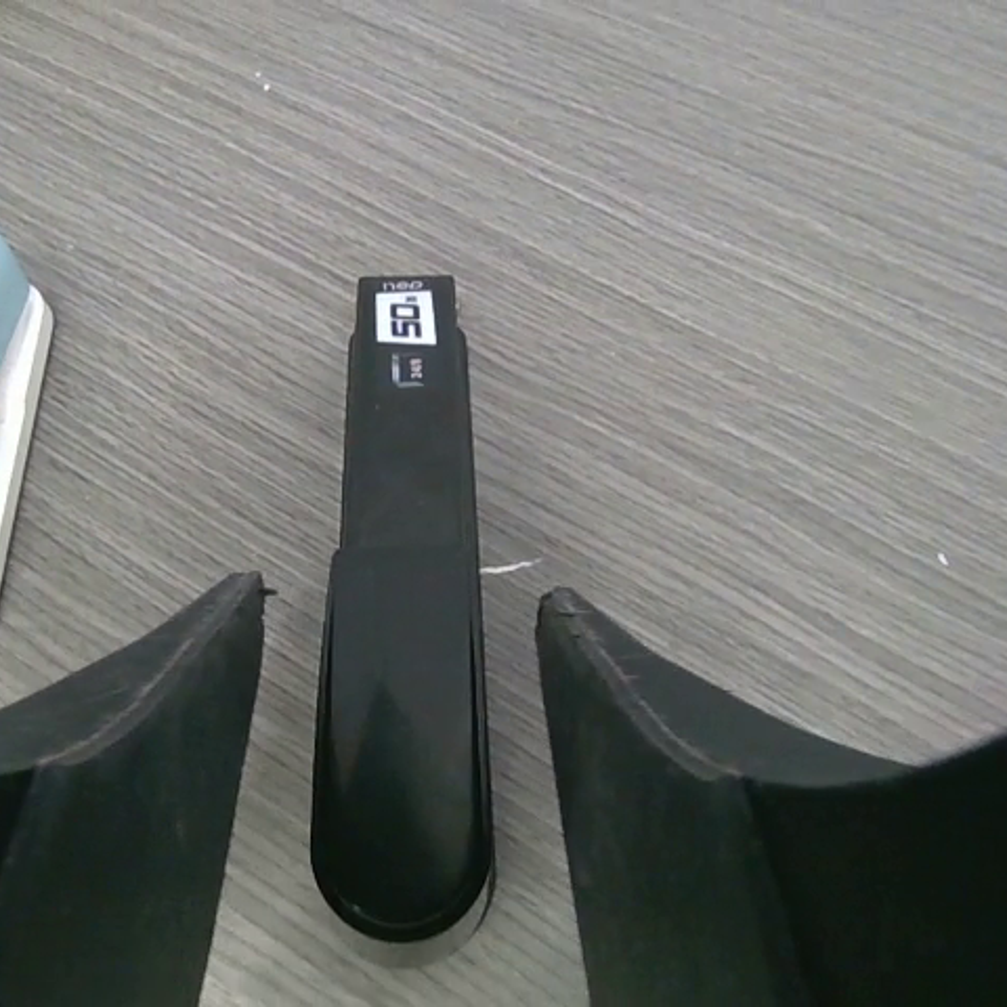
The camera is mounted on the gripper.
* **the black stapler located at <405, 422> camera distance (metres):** 0.167
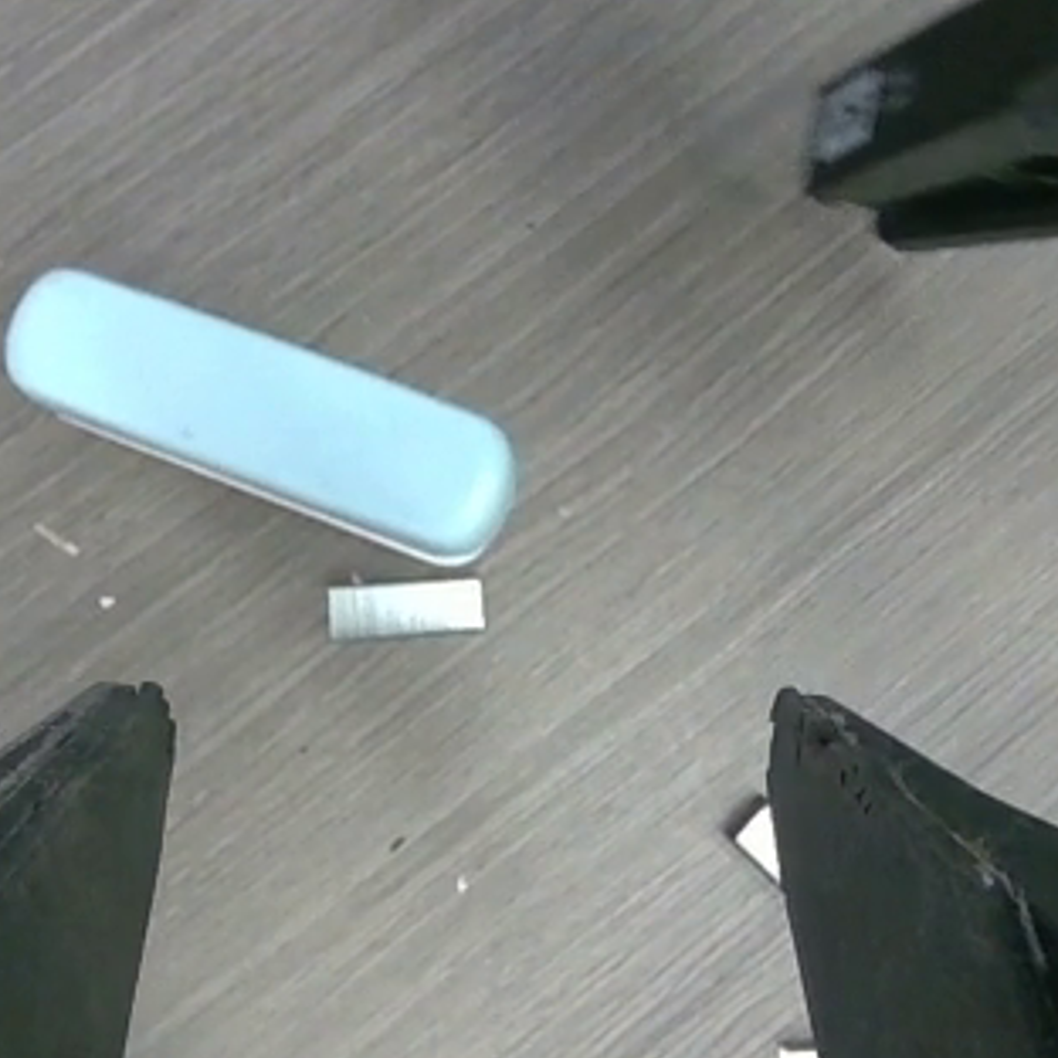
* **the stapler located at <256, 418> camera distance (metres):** 0.253
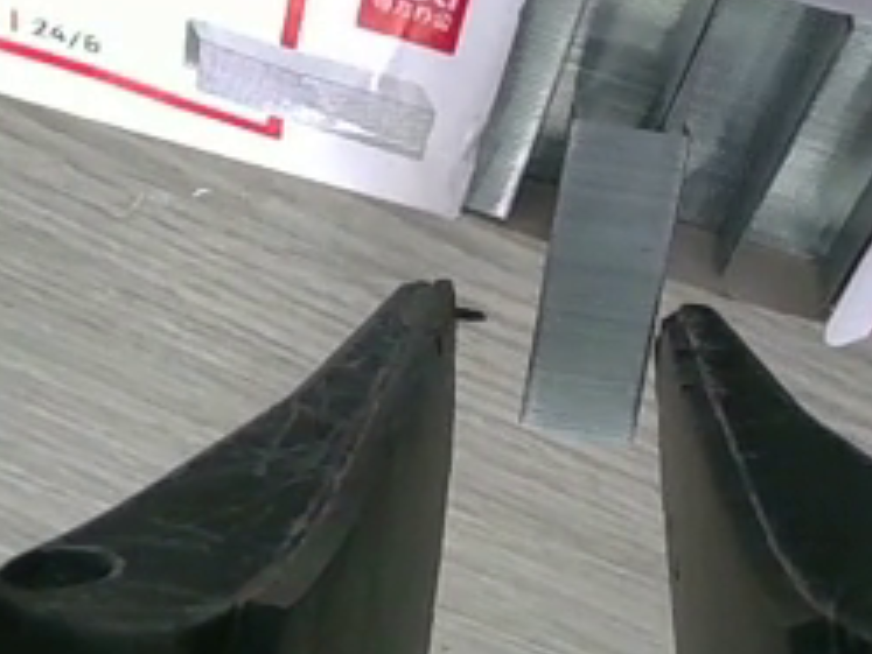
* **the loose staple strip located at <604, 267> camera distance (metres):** 0.143
